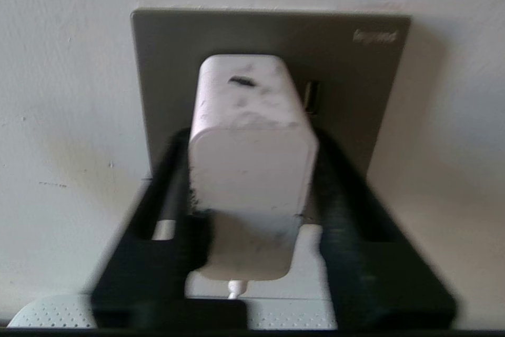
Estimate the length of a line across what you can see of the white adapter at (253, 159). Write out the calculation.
Real size ≈ 7.5 cm
Edge pixels: (253, 55), (253, 279)
Apparent size = 279 − 55 = 224 px
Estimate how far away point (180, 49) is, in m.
0.122
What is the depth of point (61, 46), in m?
0.135
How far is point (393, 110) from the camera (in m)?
0.140
